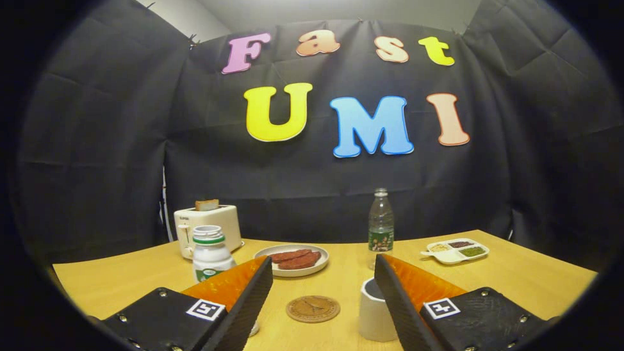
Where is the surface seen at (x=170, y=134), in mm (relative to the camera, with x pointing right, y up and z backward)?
(-760, 250, -920)

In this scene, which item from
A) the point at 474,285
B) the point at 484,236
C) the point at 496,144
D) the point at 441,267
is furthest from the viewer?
the point at 496,144

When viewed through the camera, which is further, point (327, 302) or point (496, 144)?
point (496, 144)

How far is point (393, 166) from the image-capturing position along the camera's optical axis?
844mm

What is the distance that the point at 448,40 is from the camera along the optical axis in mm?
791

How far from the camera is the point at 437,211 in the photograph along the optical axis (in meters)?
0.810

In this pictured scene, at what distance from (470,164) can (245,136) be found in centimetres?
106.7

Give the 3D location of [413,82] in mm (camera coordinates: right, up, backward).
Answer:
(483, 519, -840)

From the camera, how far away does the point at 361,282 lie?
1.241 feet

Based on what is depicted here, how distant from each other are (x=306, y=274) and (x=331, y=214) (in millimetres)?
442

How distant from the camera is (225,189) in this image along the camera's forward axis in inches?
35.26

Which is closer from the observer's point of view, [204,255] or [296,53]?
[204,255]

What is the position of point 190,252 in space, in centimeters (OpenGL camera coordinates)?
(-32.5, -23.1, -45.3)

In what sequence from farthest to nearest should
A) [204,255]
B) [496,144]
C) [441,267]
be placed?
[496,144] > [441,267] > [204,255]

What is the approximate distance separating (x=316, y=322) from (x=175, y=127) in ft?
3.727

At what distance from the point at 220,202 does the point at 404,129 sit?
2.986 ft

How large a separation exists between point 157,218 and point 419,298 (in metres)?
1.114

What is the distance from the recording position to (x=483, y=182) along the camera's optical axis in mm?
773

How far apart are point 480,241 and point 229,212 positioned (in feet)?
2.711

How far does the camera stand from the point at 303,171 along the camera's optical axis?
0.879m

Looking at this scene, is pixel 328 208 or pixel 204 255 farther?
pixel 328 208

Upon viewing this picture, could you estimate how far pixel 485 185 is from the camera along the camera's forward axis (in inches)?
30.33

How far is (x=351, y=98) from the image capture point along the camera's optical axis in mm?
872
